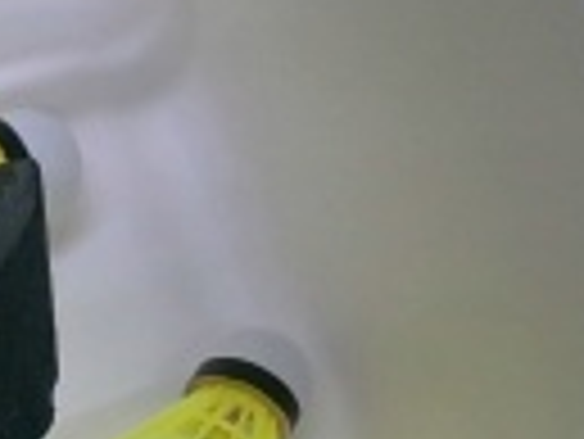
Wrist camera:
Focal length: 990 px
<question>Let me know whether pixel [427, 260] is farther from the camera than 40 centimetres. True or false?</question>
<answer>false</answer>
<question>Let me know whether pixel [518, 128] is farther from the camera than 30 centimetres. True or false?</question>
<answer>false</answer>
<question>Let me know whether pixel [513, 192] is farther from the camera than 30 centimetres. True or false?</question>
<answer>false</answer>
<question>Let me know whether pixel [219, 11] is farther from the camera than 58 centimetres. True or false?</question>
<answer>false</answer>
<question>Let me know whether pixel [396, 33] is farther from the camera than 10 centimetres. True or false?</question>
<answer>true</answer>
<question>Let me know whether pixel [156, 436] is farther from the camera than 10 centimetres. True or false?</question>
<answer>true</answer>
